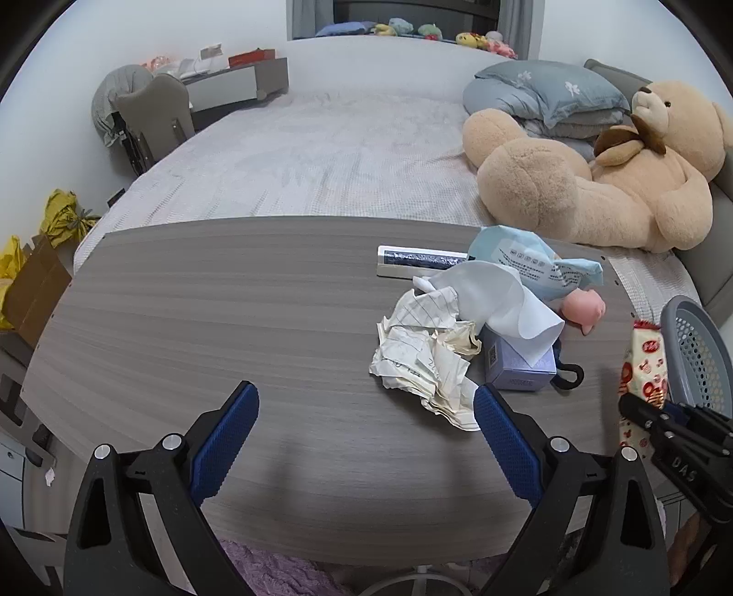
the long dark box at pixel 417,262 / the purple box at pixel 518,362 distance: 0.120 m
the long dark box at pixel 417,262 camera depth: 0.237 m
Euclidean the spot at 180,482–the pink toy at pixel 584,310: 0.287 m
